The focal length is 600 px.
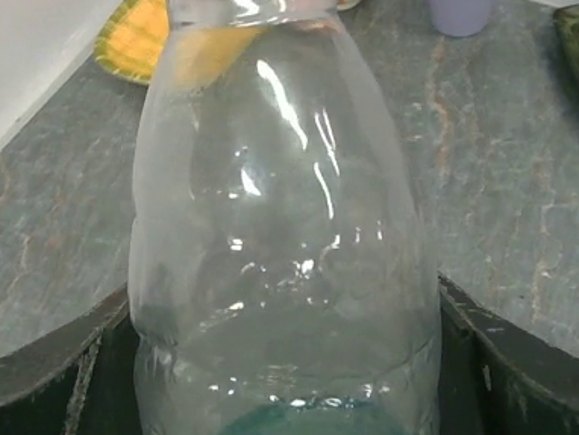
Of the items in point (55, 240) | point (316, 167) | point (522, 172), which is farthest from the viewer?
point (55, 240)

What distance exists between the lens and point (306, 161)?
0.284 feet

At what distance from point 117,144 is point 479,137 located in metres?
0.365

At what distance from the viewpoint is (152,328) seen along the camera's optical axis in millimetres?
97

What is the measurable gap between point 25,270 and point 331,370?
53.8cm

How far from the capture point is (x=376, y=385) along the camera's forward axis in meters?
0.091

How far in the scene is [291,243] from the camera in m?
0.086

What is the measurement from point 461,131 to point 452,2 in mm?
136

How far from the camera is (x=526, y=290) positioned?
0.473m

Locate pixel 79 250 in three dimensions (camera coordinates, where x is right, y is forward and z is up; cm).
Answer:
(-19.8, 56.3, -3.1)

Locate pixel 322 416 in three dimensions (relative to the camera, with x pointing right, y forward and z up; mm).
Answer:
(5, 89, -30)

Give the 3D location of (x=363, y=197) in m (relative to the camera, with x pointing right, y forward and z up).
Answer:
(0.011, 0.089, 0.003)

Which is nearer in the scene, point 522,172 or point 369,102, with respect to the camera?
point 369,102

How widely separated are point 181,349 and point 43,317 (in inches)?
19.28

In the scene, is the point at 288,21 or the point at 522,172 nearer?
the point at 288,21

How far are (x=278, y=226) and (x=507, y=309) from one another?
16.73 inches

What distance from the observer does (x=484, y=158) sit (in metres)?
0.542

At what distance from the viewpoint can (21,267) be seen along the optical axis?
563mm

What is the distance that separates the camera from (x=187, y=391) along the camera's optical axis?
92mm

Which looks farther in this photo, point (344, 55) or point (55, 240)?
point (55, 240)

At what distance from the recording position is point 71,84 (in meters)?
0.682

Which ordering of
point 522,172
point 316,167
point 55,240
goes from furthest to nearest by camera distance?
1. point 55,240
2. point 522,172
3. point 316,167
